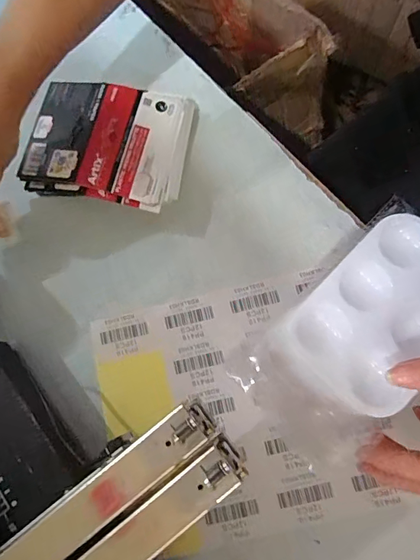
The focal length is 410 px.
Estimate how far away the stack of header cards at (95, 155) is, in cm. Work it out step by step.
Opposite edges: (29, 136), (184, 165)
Real span ~ 14.6 cm
Span in the image = sqrt((184 - 29)**2 + (165 - 136)**2) = 158 px
Depth = focal length * real span / span in the image = 410 * 14.6 / 158 = 37.9 cm
